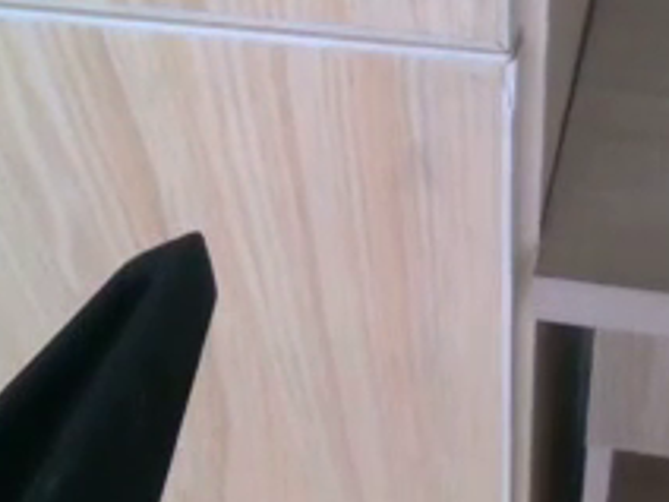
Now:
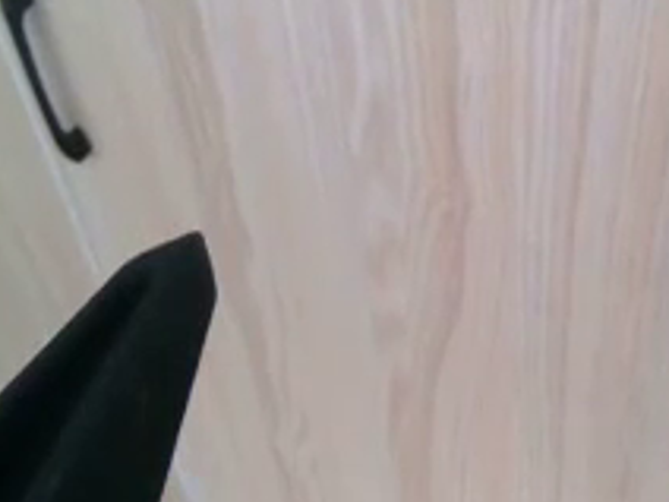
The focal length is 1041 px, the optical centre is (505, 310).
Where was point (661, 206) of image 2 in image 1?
[411, 302]
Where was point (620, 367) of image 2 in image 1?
[412, 462]
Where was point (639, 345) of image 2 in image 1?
[425, 439]
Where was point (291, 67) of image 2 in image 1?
out of view
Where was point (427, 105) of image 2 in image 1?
[136, 228]
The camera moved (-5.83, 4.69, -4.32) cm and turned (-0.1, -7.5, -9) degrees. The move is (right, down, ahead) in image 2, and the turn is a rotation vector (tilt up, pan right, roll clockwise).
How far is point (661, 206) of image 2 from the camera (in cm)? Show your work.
Same point in image 1: (411, 302)
Lens distortion: small
With the camera's turn undone = (411, 302) rotated by (0.1, 7.5, 9) degrees = (550, 296)
Shift in x = 550 - 661 = -111 px
Pixels from centre = 550 - 505 = 45 px
Depth = (focal length * move right - pixels from centre * move ahead) / shift = (1041 * (-5.83) - 45 * (-4.32)) / (-111) = (-6069.03 - (-194.4)) / (-111) = -5874.63 / (-111) = 52.9 cm
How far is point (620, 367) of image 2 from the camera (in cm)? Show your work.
Same point in image 1: (412, 462)
Lens distortion: small
With the camera's turn undone = (412, 462) rotated by (0.1, 7.5, 9) degrees = (526, 454)
Shift in x = 526 - 620 = -94 px
Pixels from centre = 526 - 505 = 21 px
Depth = (focal length * move right - pixels from centre * move ahead) / shift = (1041 * (-5.83) - 21 * (-4.32)) / (-94) = (-6069.03 - (-90.72)) / (-94) = -5978.31 / (-94) = 63.6 cm
